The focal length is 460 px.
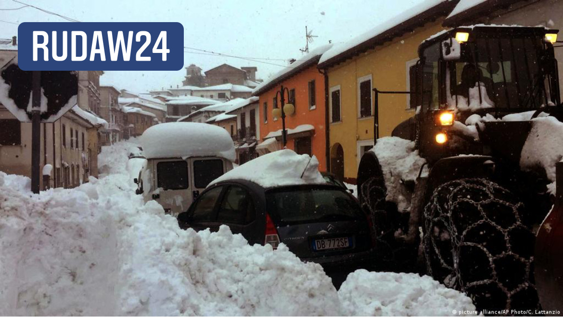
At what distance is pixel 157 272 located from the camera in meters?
3.31

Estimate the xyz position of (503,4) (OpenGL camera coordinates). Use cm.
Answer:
(512, 357, -1062)

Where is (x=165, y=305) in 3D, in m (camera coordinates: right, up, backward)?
(-0.78, -0.98, -3.07)

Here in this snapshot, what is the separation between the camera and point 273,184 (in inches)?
203

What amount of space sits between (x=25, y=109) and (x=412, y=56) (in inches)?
506

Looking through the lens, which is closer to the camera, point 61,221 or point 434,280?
point 61,221

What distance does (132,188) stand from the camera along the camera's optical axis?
2406cm

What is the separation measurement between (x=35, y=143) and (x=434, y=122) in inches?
177

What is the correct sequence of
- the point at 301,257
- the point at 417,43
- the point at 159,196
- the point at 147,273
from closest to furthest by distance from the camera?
1. the point at 147,273
2. the point at 301,257
3. the point at 159,196
4. the point at 417,43

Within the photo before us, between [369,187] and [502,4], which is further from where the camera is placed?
[502,4]

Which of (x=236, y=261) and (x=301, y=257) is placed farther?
(x=301, y=257)

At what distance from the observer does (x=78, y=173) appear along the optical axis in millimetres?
36375

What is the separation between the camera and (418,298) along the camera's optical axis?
400 centimetres

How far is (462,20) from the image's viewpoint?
11938 mm

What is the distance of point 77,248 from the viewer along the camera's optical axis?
3.49 metres

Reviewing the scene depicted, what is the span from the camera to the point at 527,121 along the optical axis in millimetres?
4281

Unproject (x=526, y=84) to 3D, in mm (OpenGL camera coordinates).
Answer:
(2813, 850, -5273)

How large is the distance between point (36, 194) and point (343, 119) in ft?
56.7

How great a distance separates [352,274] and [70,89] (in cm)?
353

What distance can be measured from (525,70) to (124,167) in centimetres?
4912

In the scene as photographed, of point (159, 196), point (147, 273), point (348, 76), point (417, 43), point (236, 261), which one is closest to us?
point (147, 273)

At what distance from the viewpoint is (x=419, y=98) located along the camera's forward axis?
20.9ft

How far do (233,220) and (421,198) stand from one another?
225 cm
